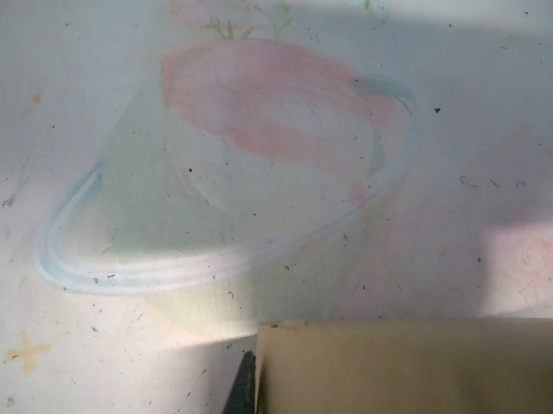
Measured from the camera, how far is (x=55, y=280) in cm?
13.6

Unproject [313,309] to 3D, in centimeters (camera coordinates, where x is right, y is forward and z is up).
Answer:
(2.7, 16.9, -7.1)

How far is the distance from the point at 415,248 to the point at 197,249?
167mm

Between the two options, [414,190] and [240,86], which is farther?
[414,190]

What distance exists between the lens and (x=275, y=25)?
17.3 centimetres

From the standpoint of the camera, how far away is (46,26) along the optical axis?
0.144 meters

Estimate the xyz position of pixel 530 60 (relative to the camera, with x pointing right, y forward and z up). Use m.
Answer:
(0.209, 0.217, 0.113)

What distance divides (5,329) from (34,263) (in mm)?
42

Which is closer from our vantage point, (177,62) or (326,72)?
(177,62)

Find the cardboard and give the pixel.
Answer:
[425,369]

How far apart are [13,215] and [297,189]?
18.0 centimetres

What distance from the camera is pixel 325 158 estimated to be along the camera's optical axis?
0.176 meters

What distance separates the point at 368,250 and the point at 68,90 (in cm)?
22.6

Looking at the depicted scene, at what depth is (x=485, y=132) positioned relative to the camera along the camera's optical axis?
8.11 inches

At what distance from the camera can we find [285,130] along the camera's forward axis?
0.561 feet

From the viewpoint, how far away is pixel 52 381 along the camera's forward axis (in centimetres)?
13.2

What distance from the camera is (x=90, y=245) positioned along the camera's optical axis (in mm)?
141

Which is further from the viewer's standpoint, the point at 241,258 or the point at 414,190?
the point at 414,190
